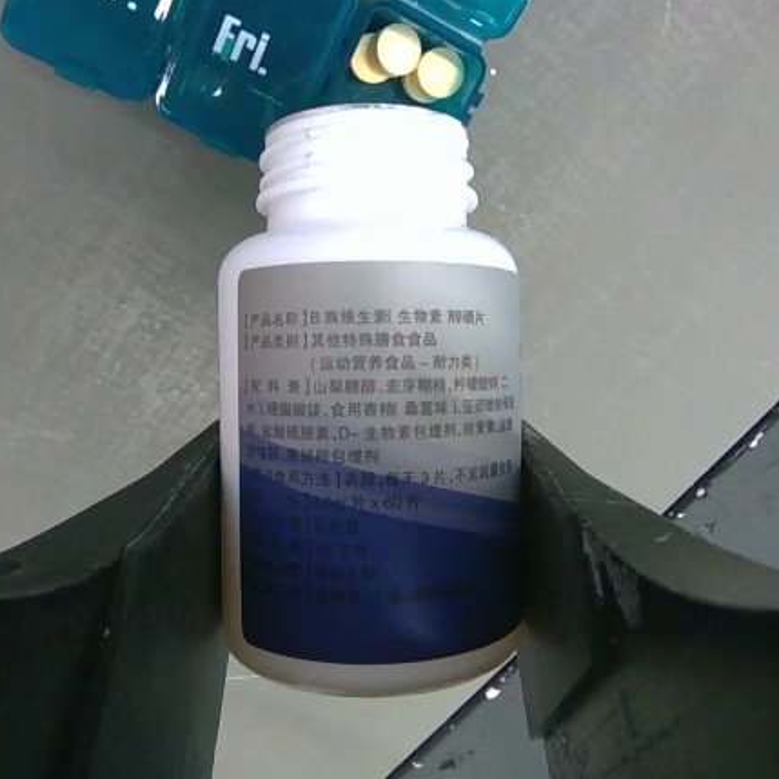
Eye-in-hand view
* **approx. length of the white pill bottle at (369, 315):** 8.4 cm
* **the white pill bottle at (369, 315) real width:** 4.5 cm
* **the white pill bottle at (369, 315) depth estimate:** 9.8 cm
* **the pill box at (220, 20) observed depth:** 13.1 cm
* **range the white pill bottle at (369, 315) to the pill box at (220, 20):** 7.0 cm
